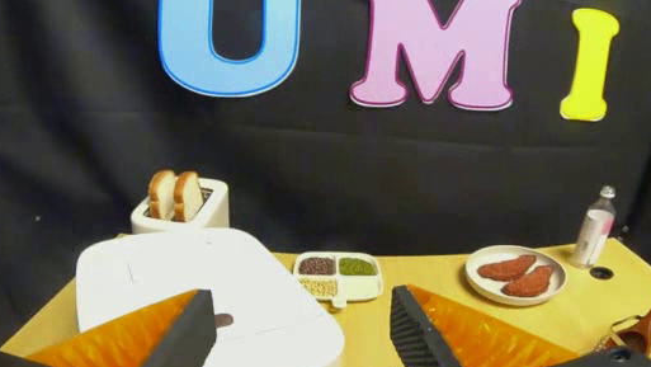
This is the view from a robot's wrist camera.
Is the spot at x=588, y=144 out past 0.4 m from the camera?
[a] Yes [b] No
[a] Yes
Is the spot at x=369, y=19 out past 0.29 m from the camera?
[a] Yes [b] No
[a] Yes
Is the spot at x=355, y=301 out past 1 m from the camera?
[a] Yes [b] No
[b] No
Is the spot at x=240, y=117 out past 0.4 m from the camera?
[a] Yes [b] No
[a] Yes
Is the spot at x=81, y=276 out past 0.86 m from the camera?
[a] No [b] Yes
[a] No
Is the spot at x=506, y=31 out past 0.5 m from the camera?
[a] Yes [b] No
[a] Yes
